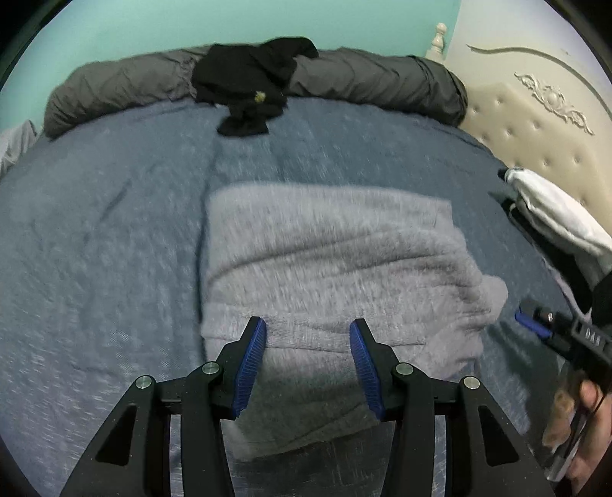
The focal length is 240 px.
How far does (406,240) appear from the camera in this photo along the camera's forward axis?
0.491ft

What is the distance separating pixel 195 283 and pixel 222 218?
0.248 ft

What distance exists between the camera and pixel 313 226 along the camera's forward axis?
14.8cm

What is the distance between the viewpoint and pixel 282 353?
11.7cm

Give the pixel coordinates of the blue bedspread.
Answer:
(103, 249)

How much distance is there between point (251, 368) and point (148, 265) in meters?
0.174

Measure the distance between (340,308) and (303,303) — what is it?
0.023m

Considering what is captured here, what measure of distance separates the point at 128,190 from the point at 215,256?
247 millimetres

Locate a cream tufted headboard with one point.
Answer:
(536, 130)

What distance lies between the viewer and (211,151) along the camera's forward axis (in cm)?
35.0

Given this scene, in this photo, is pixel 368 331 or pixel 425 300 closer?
pixel 368 331

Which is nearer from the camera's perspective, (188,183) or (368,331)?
(368,331)

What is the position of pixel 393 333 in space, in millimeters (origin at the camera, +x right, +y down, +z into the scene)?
(56, 49, 137)

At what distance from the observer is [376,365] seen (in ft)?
0.262

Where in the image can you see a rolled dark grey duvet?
[115, 96]

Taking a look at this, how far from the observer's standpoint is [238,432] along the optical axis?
0.105 meters

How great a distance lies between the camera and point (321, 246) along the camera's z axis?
0.148 m

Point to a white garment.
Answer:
[555,214]

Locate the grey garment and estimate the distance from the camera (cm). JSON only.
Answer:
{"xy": [329, 275], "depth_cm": 14.5}

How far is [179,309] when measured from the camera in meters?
0.174

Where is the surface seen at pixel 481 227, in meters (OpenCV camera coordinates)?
(0.324, -0.055, 0.341)

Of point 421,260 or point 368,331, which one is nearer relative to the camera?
point 368,331
